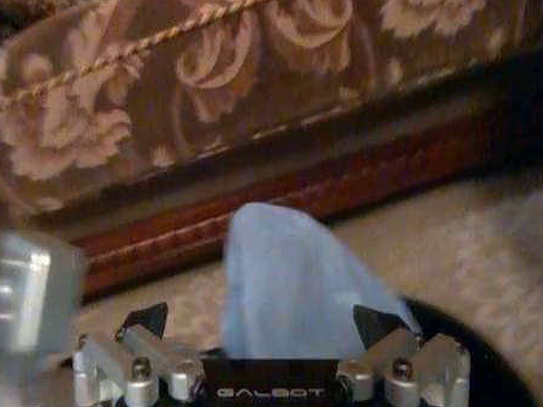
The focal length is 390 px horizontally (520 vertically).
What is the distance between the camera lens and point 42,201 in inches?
23.44

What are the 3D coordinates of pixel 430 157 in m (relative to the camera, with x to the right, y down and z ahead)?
(0.332, -0.074, 0.846)

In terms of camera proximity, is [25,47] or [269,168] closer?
[25,47]

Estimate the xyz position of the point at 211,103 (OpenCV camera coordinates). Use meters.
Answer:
(-0.096, -0.119, 0.608)

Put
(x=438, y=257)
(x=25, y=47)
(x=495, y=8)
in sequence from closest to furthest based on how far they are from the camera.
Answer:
(x=25, y=47) < (x=495, y=8) < (x=438, y=257)

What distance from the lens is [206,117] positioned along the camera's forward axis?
612 mm

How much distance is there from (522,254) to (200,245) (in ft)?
2.036

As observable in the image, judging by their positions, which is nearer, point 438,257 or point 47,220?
point 47,220

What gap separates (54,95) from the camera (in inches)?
21.80

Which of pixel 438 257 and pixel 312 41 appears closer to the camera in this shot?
pixel 312 41

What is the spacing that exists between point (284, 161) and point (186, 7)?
298 mm

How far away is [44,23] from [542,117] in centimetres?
99.6

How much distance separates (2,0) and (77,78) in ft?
0.638

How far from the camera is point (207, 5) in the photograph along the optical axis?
1.919 feet

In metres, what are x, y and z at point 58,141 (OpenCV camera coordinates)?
(-0.328, -0.071, 0.568)

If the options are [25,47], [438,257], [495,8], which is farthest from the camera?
[438,257]

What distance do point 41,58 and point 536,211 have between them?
3.203 ft

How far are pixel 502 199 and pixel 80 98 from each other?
88.5cm

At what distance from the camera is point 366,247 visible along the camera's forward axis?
865 mm

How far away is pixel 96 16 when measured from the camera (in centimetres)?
57.7

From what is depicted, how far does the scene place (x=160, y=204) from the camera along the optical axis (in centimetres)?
74.3

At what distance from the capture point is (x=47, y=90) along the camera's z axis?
21.68 inches

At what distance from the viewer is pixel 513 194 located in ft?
3.018
